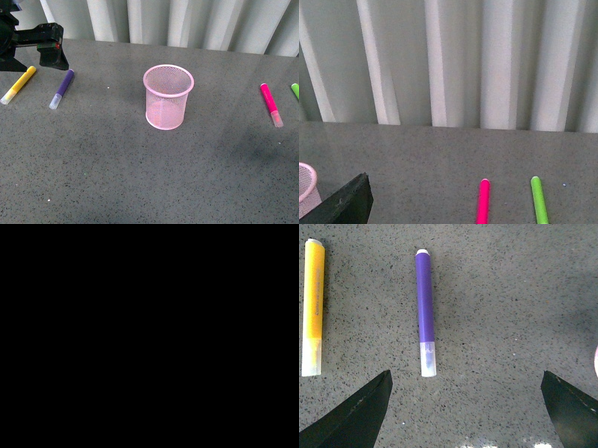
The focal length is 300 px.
[request] Is the pink pen seen at (481, 214) less than 50 cm away from the gripper tips or not?
[reply] Yep
